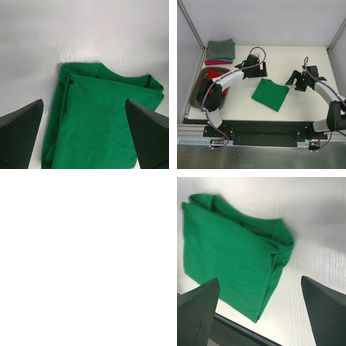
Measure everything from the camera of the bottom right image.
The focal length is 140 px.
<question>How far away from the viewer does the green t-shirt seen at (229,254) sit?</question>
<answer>27.4 centimetres</answer>
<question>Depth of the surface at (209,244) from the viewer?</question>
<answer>29.4 centimetres</answer>
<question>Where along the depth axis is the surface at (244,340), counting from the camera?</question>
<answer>40.5 centimetres</answer>
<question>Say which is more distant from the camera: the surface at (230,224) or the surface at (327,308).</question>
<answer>The surface at (230,224)</answer>
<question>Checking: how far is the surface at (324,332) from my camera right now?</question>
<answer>9.5 centimetres</answer>
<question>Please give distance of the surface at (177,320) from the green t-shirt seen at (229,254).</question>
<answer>20.6 centimetres</answer>
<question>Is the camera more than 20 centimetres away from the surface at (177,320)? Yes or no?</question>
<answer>No</answer>
